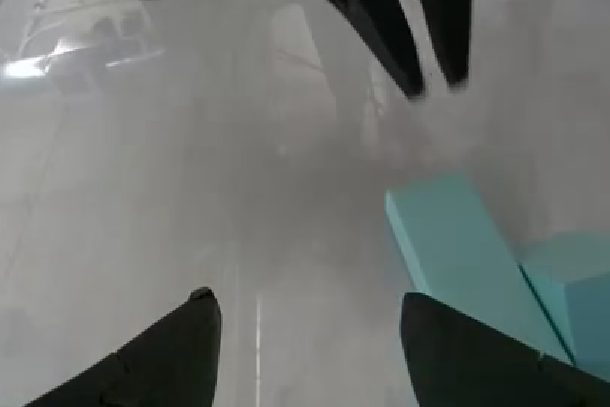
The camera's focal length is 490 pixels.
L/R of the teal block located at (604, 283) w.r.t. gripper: Right
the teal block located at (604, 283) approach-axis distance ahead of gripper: 2.1 cm
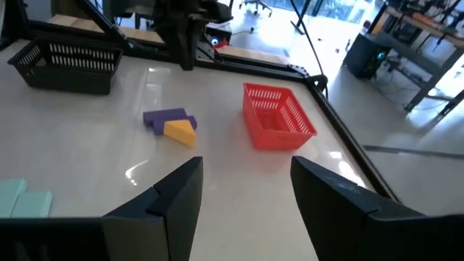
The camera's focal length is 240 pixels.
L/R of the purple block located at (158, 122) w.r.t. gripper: Left
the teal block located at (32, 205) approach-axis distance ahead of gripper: 11.5 cm
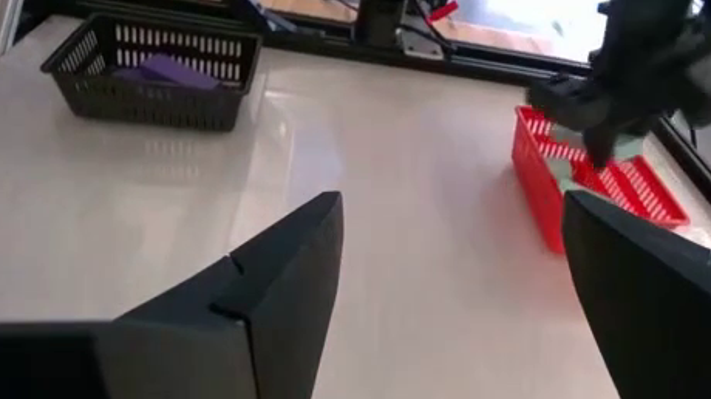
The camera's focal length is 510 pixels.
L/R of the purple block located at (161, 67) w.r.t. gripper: Left
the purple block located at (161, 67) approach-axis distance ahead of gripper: 34.4 cm
